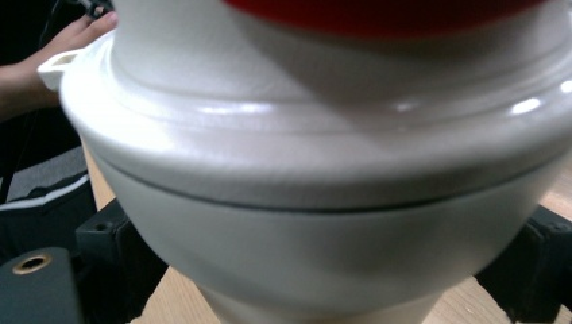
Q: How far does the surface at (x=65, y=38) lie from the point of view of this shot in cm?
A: About 35 centimeters.
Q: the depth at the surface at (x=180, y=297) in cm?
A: About 17 centimeters.
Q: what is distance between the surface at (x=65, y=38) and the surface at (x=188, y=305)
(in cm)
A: About 37 centimeters.
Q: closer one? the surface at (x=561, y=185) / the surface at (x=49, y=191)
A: The surface at (x=561, y=185).
